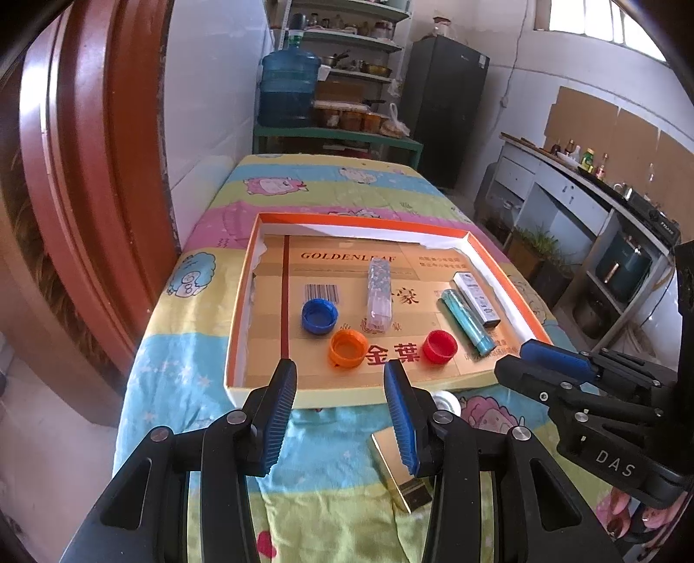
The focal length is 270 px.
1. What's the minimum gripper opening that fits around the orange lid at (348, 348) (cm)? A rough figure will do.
about 3 centimetres
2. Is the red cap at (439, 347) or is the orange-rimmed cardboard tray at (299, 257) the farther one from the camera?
the orange-rimmed cardboard tray
